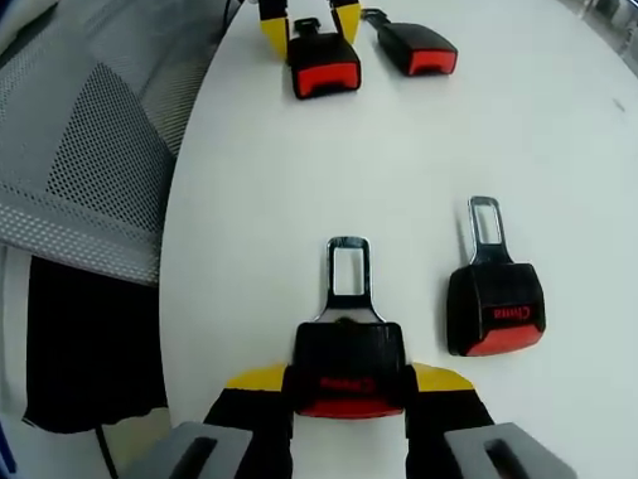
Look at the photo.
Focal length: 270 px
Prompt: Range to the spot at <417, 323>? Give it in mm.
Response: 131 millimetres

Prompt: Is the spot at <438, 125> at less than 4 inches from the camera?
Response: no

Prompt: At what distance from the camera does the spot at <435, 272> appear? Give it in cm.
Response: 14.0 centimetres

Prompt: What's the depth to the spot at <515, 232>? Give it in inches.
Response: 5.7 inches

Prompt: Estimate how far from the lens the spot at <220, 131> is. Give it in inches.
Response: 7.5 inches

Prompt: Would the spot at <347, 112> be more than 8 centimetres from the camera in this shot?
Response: yes

